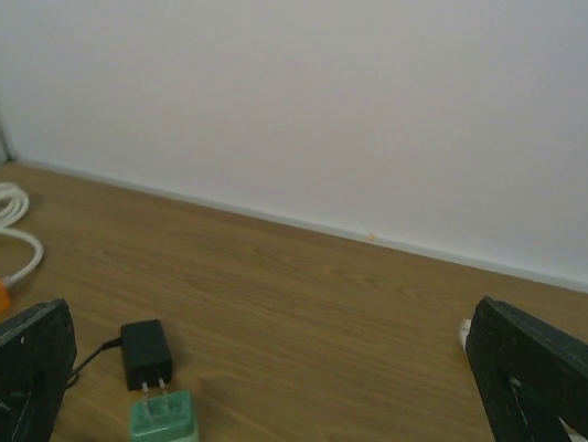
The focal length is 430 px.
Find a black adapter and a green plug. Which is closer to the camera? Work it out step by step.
Black adapter: pixel (147, 356), depth ≈ 34.2 cm
Green plug: pixel (163, 419), depth ≈ 27.8 cm
Compare the depths: 27.8 < 34.2
Answer: green plug
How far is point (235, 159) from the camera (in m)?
0.561
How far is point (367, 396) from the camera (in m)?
0.333
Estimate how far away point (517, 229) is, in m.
0.443
